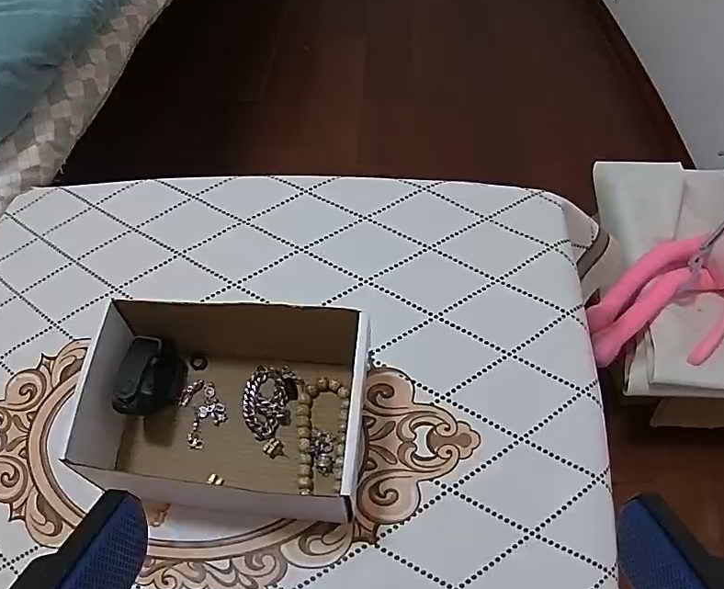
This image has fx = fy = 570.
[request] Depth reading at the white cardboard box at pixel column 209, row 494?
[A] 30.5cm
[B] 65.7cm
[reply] [A] 30.5cm
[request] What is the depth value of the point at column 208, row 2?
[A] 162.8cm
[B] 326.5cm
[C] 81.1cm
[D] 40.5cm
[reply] [A] 162.8cm
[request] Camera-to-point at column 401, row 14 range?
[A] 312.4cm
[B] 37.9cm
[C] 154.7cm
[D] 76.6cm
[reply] [C] 154.7cm
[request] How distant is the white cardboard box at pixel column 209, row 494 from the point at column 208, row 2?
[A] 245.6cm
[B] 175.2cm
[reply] [B] 175.2cm
